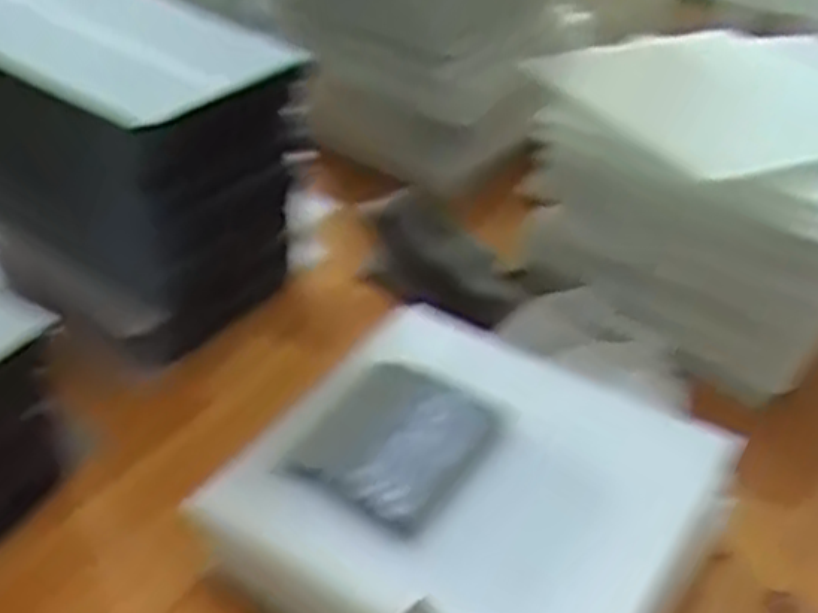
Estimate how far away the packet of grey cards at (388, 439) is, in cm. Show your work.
Endpoints: (444, 381), (348, 505)
True size ≈ 6.5 cm
Apparent size = √((444 - 348)² + (505 - 381)²) = 157 px
Focal length ≈ 1070 px
Distance from the camera = focal length × true size / apparent size = 1070 × 6.5 / 157 = 44.3 cm
